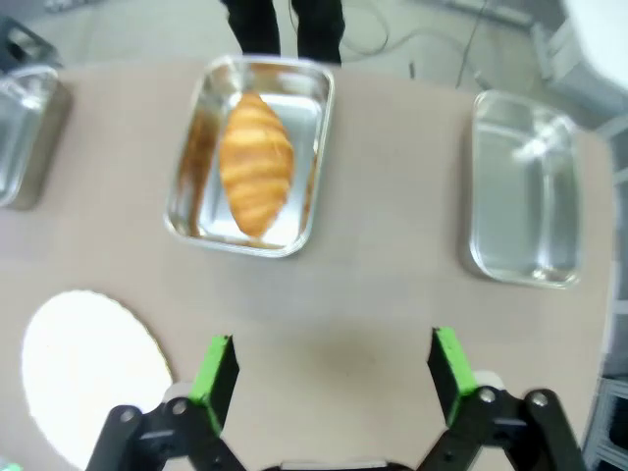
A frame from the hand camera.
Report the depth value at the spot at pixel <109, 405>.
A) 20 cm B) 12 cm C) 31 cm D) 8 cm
C
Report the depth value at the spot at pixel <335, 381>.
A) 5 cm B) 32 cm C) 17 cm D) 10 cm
B
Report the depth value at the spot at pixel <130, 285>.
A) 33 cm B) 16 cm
A
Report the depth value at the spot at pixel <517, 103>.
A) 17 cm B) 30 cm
B
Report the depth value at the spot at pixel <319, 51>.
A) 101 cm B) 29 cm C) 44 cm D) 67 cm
A
